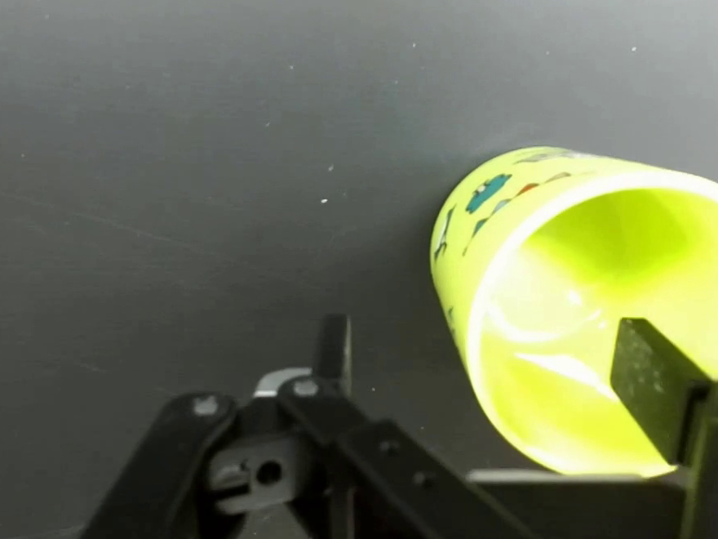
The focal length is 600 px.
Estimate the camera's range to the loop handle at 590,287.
Its depth is about 24.6 cm.

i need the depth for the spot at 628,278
Roughly 23.1 cm.

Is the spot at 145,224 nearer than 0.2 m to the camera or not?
no

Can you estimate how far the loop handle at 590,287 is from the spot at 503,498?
Estimated: 17.5 cm.

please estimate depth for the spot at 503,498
The depth is 9.0 cm.

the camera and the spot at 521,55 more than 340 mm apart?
no

